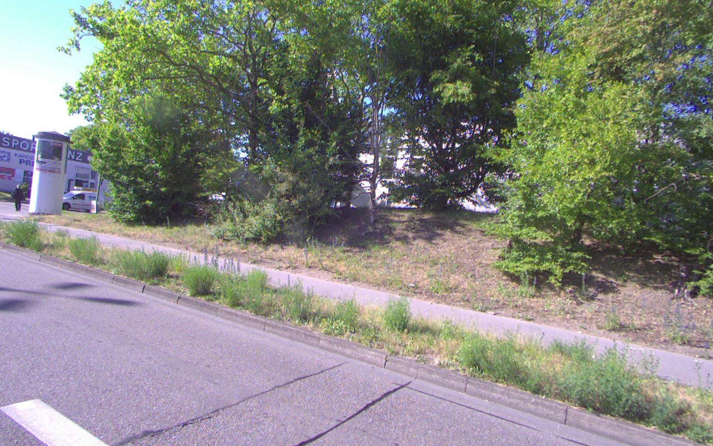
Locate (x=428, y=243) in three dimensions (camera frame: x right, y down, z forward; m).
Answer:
(2.16, 0.59, 12.78)

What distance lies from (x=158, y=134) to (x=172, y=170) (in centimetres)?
161

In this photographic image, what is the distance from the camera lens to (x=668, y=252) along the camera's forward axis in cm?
1065

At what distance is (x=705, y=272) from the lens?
954 centimetres

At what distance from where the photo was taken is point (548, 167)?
9487 mm

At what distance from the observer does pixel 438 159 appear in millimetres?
15741

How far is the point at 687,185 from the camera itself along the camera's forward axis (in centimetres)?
849

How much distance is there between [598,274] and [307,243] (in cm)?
812

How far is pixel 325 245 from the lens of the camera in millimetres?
13206

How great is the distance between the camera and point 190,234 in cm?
1529

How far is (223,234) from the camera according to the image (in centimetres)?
1450

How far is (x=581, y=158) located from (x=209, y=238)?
11668 mm

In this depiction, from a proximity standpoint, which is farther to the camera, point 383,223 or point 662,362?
point 383,223

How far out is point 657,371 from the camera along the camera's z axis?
5493 mm

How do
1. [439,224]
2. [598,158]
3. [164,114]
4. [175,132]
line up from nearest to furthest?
[598,158]
[439,224]
[164,114]
[175,132]

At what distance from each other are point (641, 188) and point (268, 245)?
10.2 m

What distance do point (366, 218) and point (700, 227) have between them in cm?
915

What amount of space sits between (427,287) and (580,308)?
320 centimetres

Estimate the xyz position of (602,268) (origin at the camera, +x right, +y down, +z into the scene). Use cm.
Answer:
(591, 106, 1027)

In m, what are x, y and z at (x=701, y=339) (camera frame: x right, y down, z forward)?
(6.07, 1.98, 7.52)

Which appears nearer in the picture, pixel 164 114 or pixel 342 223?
pixel 342 223

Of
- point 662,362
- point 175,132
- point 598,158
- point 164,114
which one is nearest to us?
point 662,362

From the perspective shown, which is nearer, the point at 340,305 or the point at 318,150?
the point at 340,305
